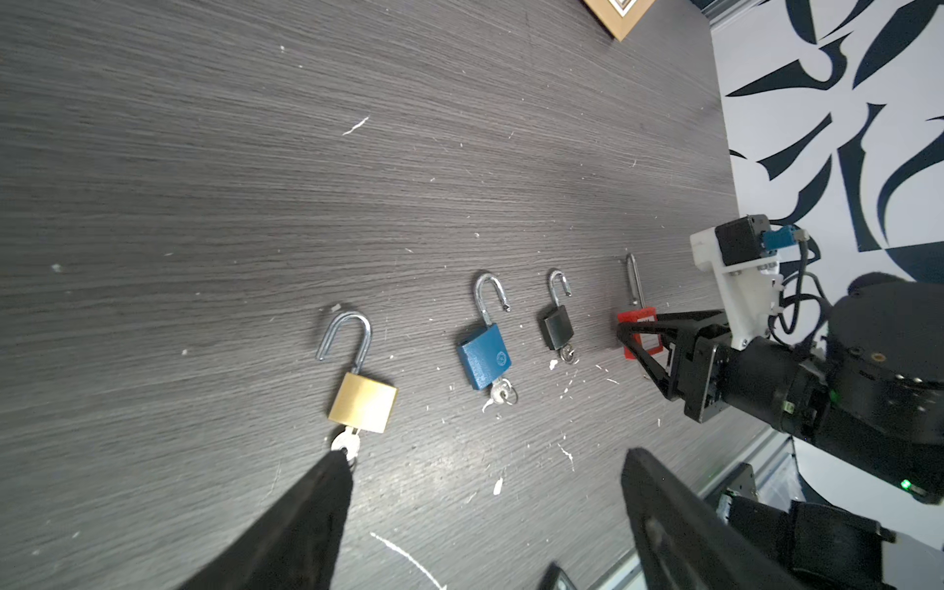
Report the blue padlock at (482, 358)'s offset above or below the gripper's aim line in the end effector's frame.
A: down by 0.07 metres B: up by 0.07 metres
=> A
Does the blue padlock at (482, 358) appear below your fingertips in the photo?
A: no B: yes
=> A
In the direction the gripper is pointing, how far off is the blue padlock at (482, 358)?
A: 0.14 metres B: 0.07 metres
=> A
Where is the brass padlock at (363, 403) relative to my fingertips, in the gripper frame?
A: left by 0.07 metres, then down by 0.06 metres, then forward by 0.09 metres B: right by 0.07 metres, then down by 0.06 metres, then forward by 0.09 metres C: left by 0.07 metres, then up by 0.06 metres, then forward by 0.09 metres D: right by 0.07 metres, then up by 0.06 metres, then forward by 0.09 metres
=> A
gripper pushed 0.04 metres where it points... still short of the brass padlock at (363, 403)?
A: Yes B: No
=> A
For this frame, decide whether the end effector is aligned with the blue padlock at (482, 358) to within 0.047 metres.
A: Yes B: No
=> B
